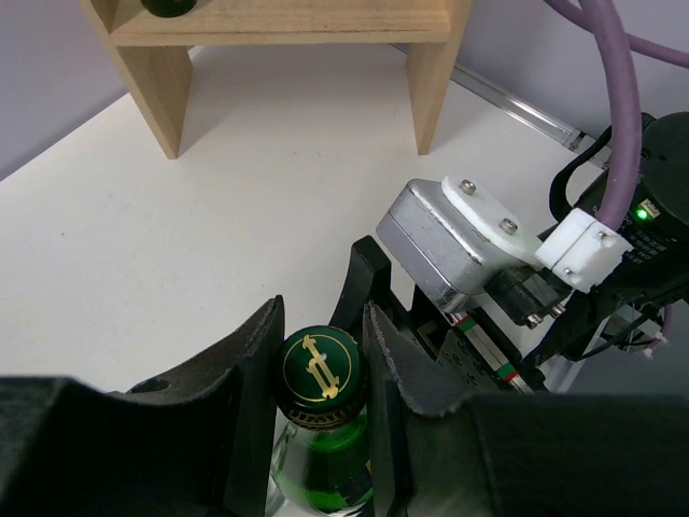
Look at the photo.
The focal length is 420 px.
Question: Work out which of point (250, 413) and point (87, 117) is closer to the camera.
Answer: point (250, 413)

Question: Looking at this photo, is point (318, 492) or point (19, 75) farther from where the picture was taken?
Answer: point (19, 75)

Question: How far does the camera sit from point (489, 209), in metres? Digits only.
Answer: 0.134

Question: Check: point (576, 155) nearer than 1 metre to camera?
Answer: yep

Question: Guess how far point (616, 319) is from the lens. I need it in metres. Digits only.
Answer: 0.525

